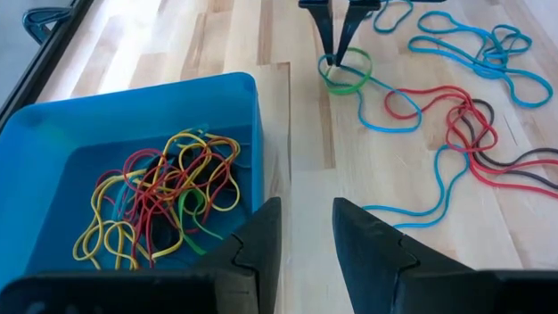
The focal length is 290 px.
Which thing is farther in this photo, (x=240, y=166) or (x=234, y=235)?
(x=240, y=166)

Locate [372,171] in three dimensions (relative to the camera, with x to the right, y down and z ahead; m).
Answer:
(0.088, 0.014, 0.271)

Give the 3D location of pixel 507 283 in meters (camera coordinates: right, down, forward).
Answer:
(0.028, 0.015, 0.034)

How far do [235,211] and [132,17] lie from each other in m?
0.406

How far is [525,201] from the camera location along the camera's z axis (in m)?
0.235

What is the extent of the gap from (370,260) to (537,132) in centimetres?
29.4

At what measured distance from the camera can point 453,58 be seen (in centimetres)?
32.2

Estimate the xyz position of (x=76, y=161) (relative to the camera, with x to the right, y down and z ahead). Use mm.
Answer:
(-235, 6, 333)

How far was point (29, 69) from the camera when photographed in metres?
0.419

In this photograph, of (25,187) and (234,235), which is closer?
(234,235)

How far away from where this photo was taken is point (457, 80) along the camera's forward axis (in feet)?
1.006

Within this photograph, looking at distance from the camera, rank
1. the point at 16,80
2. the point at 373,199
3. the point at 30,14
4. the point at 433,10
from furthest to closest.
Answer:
1. the point at 30,14
2. the point at 16,80
3. the point at 433,10
4. the point at 373,199

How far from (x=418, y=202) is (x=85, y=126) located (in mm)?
352

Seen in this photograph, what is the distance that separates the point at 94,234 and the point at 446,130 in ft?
1.178

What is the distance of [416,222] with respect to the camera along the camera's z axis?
241 mm

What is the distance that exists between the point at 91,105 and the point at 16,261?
0.534 ft

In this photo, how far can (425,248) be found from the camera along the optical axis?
67 mm

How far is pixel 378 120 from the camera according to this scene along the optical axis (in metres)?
0.298

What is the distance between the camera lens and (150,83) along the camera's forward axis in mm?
387

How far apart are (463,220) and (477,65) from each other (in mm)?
180

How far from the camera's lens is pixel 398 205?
0.821 feet

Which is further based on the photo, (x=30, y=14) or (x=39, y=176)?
(x=30, y=14)

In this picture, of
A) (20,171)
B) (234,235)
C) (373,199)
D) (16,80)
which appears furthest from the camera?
(16,80)
